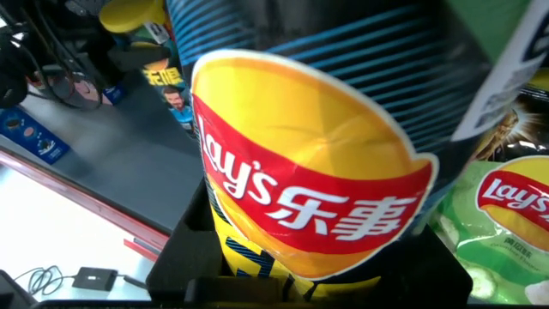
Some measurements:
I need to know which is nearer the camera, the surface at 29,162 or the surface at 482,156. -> The surface at 482,156
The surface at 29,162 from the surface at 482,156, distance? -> Approximately 67.5 cm
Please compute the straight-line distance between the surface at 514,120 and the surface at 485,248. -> Approximately 10.4 cm
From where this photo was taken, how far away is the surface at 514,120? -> Approximately 19.8 cm
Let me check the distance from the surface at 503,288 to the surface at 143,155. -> Approximately 49.3 cm
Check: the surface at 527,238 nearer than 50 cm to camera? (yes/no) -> Yes
